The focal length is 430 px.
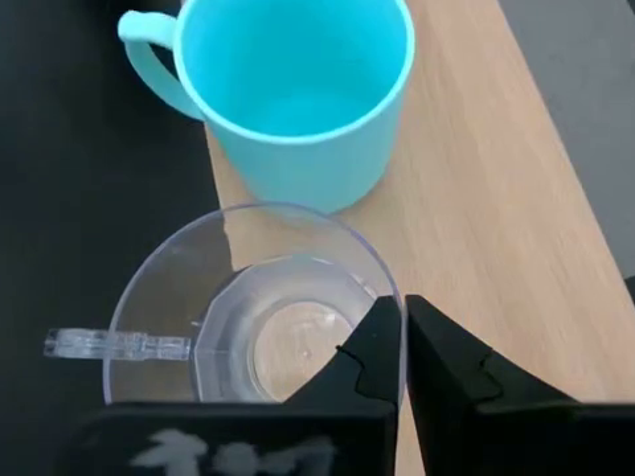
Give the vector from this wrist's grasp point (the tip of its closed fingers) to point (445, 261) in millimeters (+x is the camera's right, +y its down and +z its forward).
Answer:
(46, -7, 111)

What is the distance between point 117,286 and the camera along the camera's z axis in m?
0.240

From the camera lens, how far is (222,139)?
160 millimetres

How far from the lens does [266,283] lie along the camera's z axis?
14.7 cm

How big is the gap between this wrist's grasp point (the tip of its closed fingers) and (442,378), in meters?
0.043

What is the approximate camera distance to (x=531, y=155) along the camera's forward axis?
0.227 meters

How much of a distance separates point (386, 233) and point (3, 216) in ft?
0.720

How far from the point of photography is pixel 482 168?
228 mm

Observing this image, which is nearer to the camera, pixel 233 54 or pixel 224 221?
pixel 224 221

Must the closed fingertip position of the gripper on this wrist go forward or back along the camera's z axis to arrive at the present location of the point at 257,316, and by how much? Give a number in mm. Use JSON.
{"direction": "forward", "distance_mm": 41}

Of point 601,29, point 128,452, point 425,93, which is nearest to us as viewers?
point 128,452

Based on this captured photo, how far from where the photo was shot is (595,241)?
0.691 feet

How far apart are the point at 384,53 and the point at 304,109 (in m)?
0.067

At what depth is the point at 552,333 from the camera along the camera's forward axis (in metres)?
0.203

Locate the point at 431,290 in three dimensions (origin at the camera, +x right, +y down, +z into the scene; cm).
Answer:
(5.9, 2.7, 21.5)

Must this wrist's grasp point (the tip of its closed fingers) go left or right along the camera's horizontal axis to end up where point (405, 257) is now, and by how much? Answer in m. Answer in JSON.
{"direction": "right", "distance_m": 0.025}

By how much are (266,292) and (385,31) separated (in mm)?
109

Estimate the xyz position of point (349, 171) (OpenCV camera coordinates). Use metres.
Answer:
(0.014, -0.028, 0.178)

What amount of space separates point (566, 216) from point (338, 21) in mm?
152

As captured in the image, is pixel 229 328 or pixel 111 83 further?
pixel 111 83

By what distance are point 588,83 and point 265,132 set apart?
1495 mm

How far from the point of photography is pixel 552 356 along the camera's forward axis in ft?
0.657

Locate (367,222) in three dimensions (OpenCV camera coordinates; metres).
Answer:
(0.027, -0.008, 0.226)

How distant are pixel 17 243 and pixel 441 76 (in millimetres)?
260

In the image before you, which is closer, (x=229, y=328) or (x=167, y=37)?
(x=229, y=328)

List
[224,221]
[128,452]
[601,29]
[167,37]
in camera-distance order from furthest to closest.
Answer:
[601,29]
[167,37]
[224,221]
[128,452]

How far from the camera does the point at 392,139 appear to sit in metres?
0.191
